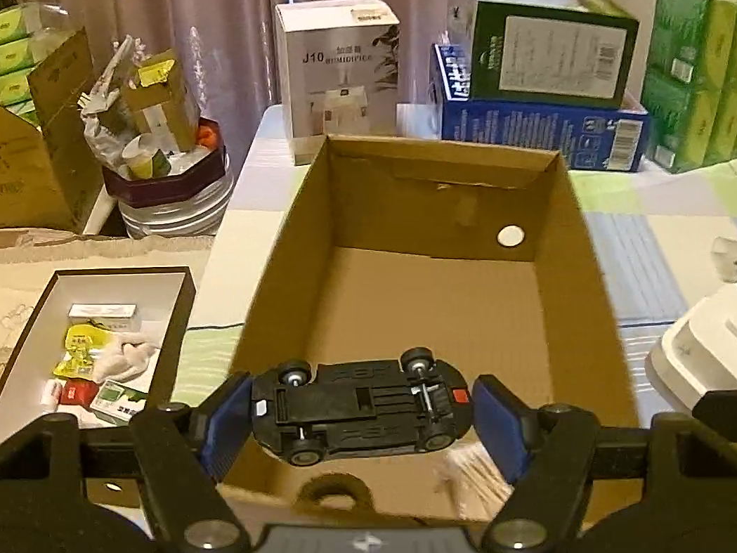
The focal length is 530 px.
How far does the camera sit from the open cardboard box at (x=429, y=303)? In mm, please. It's 471mm away.
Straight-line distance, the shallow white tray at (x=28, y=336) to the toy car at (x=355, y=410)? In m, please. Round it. ~0.72m
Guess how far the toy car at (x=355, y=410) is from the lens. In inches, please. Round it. Maybe 5in.
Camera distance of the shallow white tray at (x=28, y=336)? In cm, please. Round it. Around 65cm.
